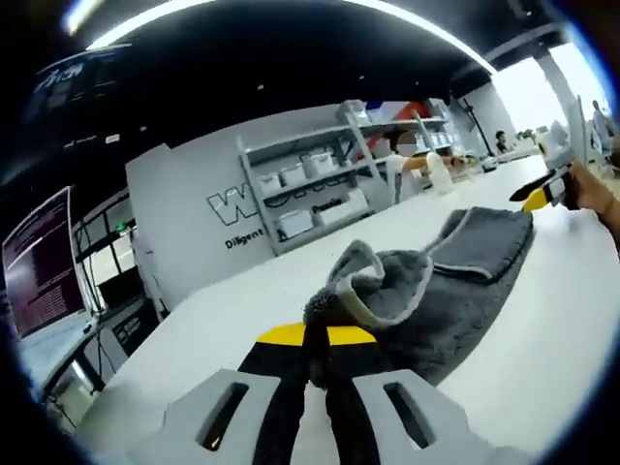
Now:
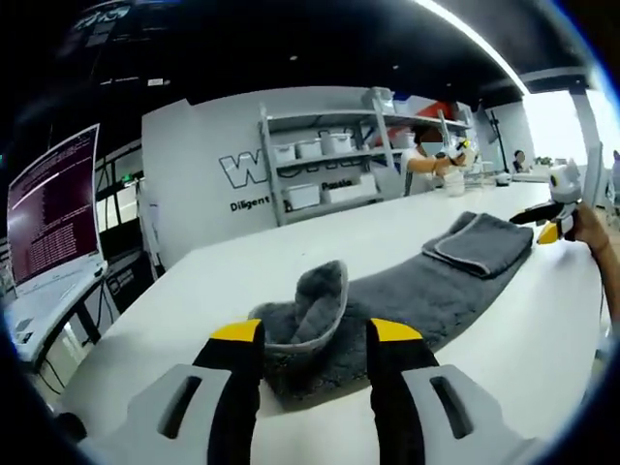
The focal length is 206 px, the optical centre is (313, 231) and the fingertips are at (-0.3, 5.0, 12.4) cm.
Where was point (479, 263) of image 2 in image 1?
[477, 267]
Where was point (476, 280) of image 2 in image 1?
[477, 288]
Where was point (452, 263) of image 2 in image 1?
[449, 274]
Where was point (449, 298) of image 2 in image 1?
[447, 319]
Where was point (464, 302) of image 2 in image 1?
[467, 319]
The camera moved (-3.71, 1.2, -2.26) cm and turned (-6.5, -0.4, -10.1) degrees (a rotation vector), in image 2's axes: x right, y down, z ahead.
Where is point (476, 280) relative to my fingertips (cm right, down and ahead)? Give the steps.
Match in image 1: (477, 288)
Lens distortion: too large to triangulate
Depth: about 19.6 cm
Right of the camera: about 20.7 cm
Down from the camera: about 6.2 cm
From the fingertips = (right, down, depth) - fingertips = (20.7, 6.2, 19.6) - (-0.3, 5.0, 12.4) = (21.0, 1.2, 7.2) cm
Between the fingers? no
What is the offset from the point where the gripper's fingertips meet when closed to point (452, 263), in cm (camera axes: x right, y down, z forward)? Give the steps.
Match in image 1: (449, 274)
Lens distortion: too large to triangulate
Depth: about 25.1 cm
Right of the camera: about 20.6 cm
Down from the camera: about 4.8 cm
From the fingertips = (right, down, depth) - fingertips = (20.6, 4.8, 25.1) - (-0.3, 5.0, 12.4) = (20.9, -0.2, 12.7) cm
Between the fingers? no
